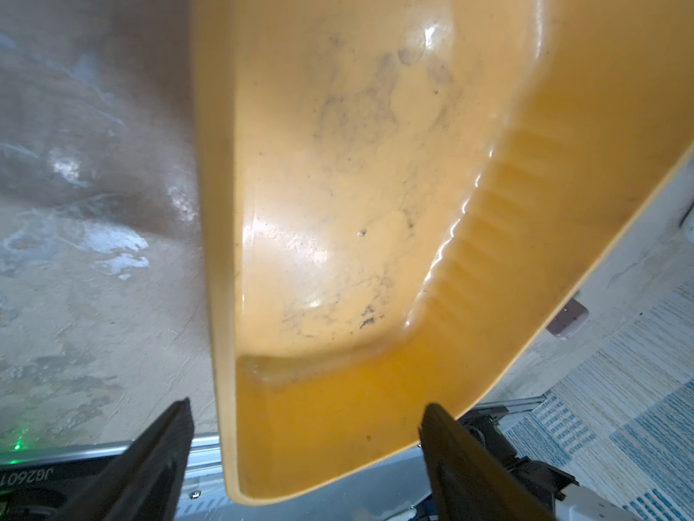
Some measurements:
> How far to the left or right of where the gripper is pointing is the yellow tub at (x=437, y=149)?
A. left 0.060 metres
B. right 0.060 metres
B.
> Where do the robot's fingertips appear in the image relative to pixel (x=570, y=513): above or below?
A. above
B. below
A.
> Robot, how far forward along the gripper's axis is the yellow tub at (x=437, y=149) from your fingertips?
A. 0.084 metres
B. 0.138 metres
A.
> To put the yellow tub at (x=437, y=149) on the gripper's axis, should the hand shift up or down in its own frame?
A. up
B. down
A.
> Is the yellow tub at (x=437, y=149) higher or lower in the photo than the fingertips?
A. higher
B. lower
A.
